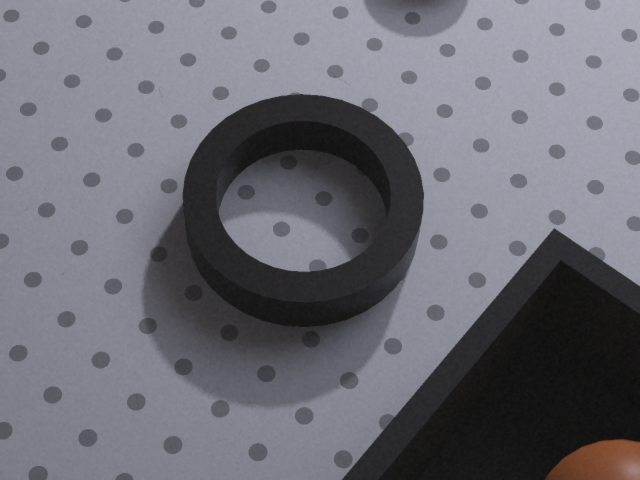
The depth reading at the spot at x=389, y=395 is 609 millimeters.
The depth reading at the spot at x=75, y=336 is 619 millimeters.
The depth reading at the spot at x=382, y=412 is 606 millimeters.
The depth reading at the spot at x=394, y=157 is 638 millimeters.
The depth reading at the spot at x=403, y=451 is 521 millimeters.
